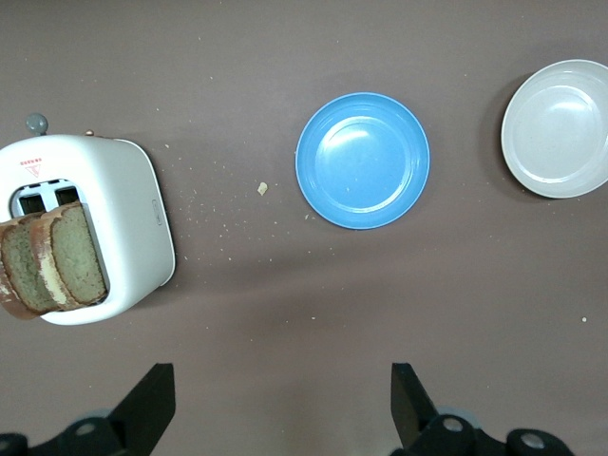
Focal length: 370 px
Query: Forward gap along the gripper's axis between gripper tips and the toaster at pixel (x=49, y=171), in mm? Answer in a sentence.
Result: The remaining forward travel before the fingers are even with the toaster at pixel (x=49, y=171) is 250 millimeters.
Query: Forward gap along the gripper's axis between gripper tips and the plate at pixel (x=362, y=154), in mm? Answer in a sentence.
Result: The remaining forward travel before the fingers are even with the plate at pixel (x=362, y=154) is 403 millimeters.
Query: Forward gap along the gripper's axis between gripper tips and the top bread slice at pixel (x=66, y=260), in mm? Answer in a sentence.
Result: The remaining forward travel before the fingers are even with the top bread slice at pixel (x=66, y=260) is 209 millimeters.
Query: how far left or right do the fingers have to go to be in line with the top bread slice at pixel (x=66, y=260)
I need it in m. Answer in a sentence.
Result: Centering the tool tip on the top bread slice at pixel (x=66, y=260) calls for a sideways translation of 0.235 meters to the left.
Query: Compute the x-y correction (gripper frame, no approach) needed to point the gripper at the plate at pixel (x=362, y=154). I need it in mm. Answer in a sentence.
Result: Move the gripper 92 millimeters to the right and 144 millimeters up.
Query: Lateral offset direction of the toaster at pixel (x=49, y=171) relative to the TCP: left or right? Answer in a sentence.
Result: The lateral correction needed for the toaster at pixel (x=49, y=171) is to the left.
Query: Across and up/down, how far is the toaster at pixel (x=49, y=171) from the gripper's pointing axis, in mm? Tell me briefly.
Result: You'd move 275 millimeters to the left and 108 millimeters up.
